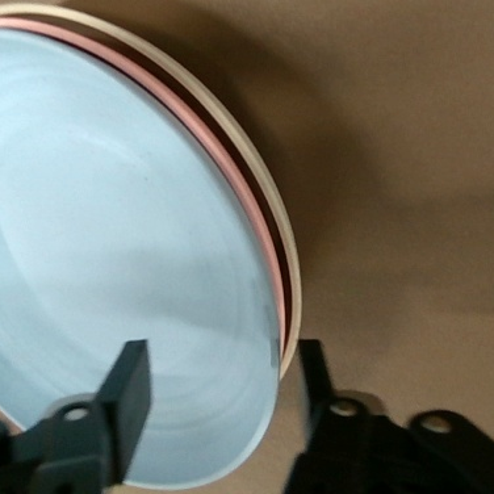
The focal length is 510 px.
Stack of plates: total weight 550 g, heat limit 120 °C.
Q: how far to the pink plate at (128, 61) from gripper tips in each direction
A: left by 2.7 centimetres, then up by 9.6 centimetres, then back by 0.2 centimetres
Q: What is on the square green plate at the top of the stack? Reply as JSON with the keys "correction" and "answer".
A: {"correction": "The top plate is round and light blue, not square and green.", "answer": "nothing"}
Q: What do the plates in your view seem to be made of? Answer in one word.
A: Plastic
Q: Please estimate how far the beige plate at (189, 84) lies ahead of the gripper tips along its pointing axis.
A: about 0.7 centimetres
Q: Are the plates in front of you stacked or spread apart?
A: Stacked together
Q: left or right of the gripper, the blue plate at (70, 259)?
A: left
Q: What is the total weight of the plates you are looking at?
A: 550 g
